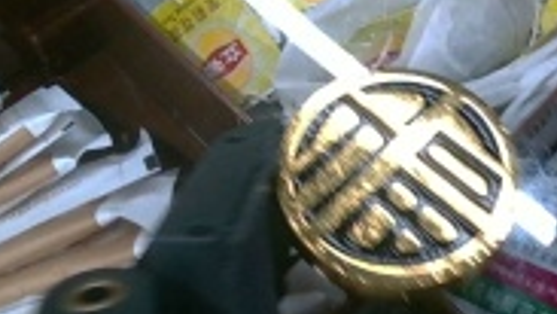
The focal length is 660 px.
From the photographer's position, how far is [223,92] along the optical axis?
0.135m

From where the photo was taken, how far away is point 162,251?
7.2 centimetres

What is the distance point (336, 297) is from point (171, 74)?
2.72 inches

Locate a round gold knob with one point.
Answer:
(400, 184)

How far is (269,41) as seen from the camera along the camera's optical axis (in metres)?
0.161

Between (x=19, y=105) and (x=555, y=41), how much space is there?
124 mm

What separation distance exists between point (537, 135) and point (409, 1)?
4.3 cm

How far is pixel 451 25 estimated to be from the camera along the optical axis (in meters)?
0.144

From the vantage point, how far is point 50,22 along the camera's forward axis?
191 millimetres

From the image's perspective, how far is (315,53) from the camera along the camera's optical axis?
138 millimetres

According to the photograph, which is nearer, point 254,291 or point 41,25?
point 254,291

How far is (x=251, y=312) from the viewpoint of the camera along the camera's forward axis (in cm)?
7.7

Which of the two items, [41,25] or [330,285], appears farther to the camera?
[41,25]

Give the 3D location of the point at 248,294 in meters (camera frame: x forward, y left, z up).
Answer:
(0.076, 0.003, -0.015)

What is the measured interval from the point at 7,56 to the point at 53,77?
0.046 feet

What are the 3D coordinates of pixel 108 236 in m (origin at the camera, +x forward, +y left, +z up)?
(0.134, 0.031, -0.015)

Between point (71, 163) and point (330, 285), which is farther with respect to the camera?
point (71, 163)

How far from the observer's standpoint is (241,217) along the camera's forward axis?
7.5 centimetres
